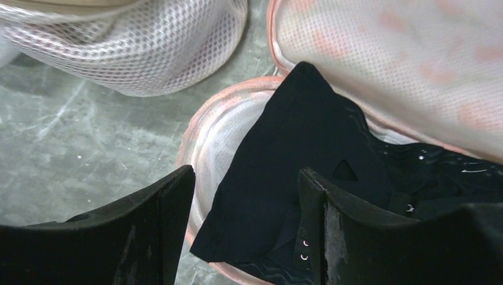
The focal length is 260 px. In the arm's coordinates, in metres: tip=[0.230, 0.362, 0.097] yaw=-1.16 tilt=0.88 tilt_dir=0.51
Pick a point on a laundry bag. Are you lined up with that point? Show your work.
Laundry bag: pixel (145, 47)
Where the gripper would land, going straight down: (255, 166)
Offset right in the picture ≈ -0.067 m
Offset up in the picture ≈ 0.079 m
Picture right, in the arm's axes = (cos(yaw), sin(yaw)) = (cos(-1.16), sin(-1.16)) = (0.399, -0.917)
Picture up, in the arm's axes = (-sin(yaw), cos(yaw)) = (0.917, 0.399)
Move = offset right × picture right + offset up × picture up = -0.067 × (0.399, -0.917) + 0.079 × (0.917, 0.399) = (0.046, 0.093) m
New position = tip + move = (0.230, 0.362) + (0.046, 0.093) = (0.276, 0.455) m
Distance to move = √(0.046² + 0.093²) = 0.104 m
Lined up (within 0.02 m)? 0.104 ≥ 0.02, so no
